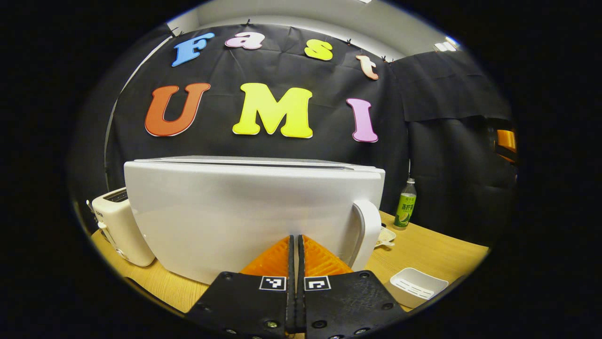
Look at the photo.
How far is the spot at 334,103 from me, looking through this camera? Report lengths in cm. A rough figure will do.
66 centimetres.
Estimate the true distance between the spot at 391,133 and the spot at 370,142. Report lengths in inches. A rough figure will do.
8 inches.
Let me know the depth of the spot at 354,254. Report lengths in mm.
131 millimetres.
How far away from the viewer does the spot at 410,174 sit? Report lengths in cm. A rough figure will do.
77 centimetres.
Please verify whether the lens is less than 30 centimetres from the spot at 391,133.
No.
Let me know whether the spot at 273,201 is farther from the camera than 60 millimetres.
Yes.
